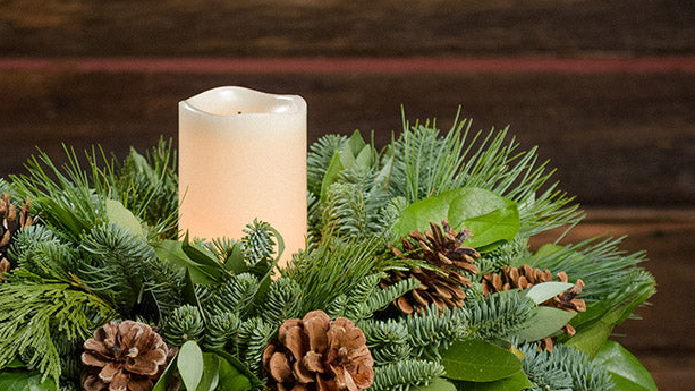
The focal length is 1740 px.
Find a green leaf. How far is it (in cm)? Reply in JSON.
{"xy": [464, 214], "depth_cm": 108.8}
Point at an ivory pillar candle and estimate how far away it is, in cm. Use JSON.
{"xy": [243, 164], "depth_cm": 104.6}
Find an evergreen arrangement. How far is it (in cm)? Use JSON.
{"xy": [239, 329], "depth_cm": 99.5}
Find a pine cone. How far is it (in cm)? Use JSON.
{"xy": [319, 367], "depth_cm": 97.9}
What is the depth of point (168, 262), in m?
1.006
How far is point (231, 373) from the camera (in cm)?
98.1
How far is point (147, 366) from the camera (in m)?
0.977
